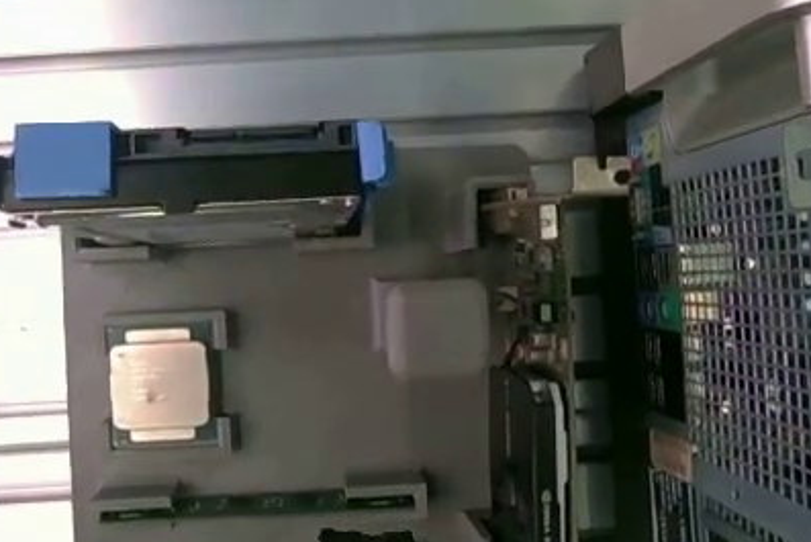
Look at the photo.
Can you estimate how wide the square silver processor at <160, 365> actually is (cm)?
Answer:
about 4 cm
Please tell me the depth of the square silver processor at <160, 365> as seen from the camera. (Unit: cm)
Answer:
about 35 cm
